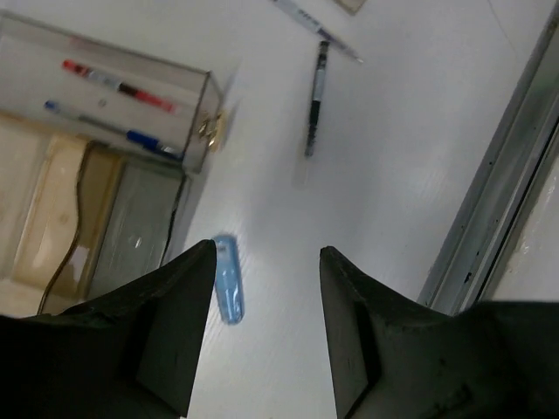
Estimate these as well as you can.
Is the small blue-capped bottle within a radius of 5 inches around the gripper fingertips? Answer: no
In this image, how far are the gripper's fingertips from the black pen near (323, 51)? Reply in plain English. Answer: Right now, the black pen is 9.9 inches from the gripper tips.
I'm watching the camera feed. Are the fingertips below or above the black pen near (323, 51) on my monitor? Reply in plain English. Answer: In the picture, the fingertips are below the black pen near (323, 51).
